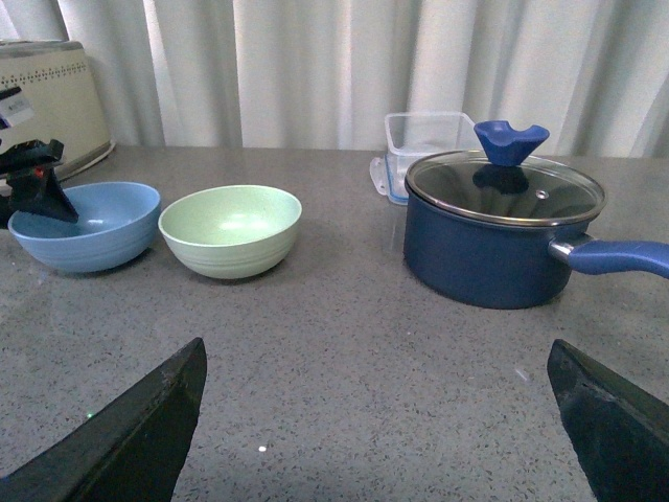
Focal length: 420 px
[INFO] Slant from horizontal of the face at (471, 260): 86°
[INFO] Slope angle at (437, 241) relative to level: 86°
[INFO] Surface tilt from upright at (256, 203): 16°
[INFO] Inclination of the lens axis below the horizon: 30°
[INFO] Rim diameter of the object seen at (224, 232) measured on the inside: 128 millimeters
